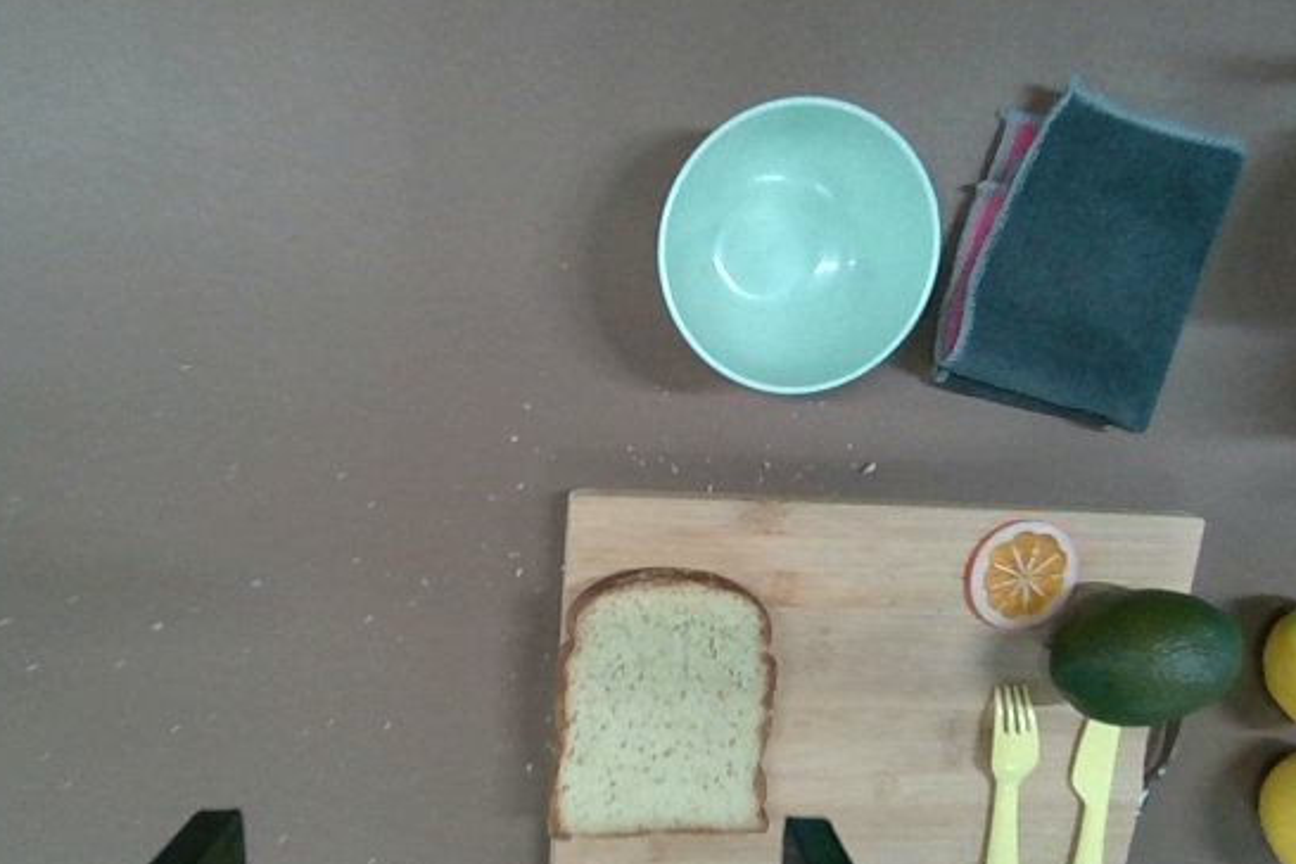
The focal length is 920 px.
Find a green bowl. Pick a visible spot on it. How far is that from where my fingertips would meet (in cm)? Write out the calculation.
Where the fingertips would meet: at (522, 839), depth ≈ 16.4 cm
Green bowl: at (801, 217), depth ≈ 41.4 cm
Ahead = object depth - fingertip depth = 41.4 - 16.4 = 25.0 cm
Right of the fingertips ≈ 10.9 cm
Down from the fingertips ≈ -19.0 cm
Total distance = √(ahead² + right² + down²) = √(25.0² + 10.9² + (-19.0)²) = 33.2 cm
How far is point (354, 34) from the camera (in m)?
0.398
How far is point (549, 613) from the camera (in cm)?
47.3
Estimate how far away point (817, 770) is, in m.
0.490
